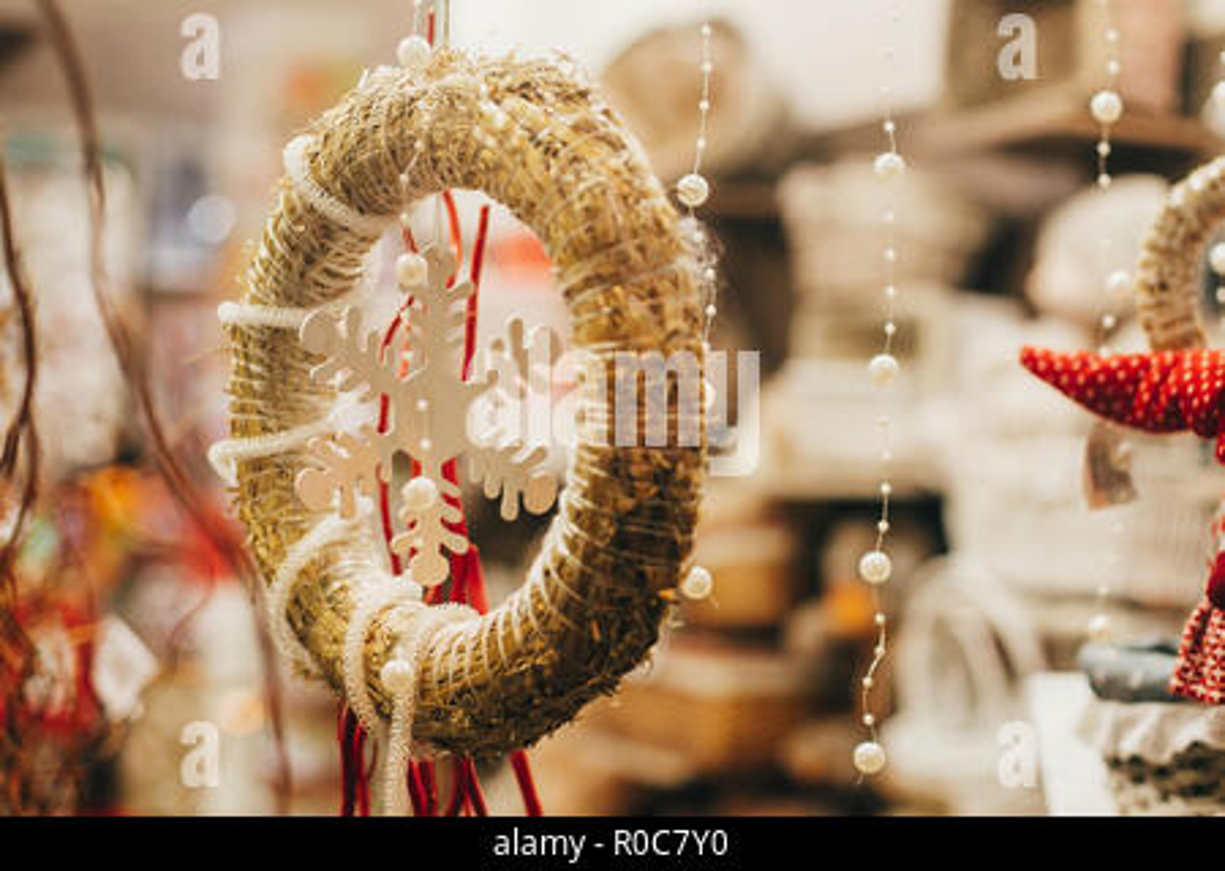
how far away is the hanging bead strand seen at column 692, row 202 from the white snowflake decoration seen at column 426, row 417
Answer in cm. Somewhere around 12.1 centimeters.
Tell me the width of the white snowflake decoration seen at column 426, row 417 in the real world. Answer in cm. Looks like 10.8 centimeters.
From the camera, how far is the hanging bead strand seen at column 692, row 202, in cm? 66.7 centimeters or so.
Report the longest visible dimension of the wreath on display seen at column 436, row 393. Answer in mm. I make the wreath on display seen at column 436, row 393 about 260 millimeters.
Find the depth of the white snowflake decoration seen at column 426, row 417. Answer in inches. Close to 26.0 inches.
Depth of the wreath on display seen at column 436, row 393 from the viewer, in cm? Roughly 65.8 centimeters from the viewpoint.
